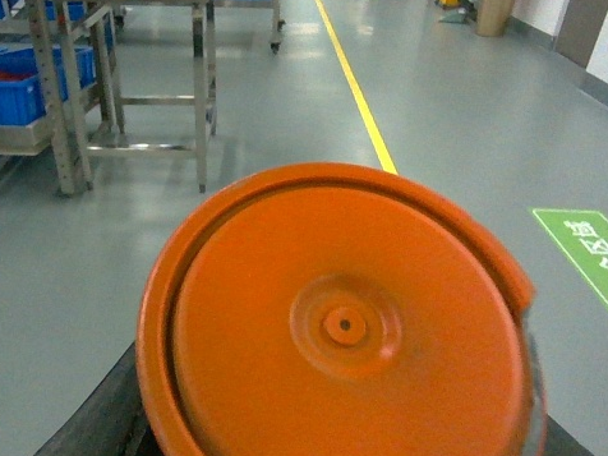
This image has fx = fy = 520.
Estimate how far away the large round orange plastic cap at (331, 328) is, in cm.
6.7
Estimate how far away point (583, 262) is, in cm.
174.2
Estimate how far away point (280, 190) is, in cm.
6.9
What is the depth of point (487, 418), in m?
0.063
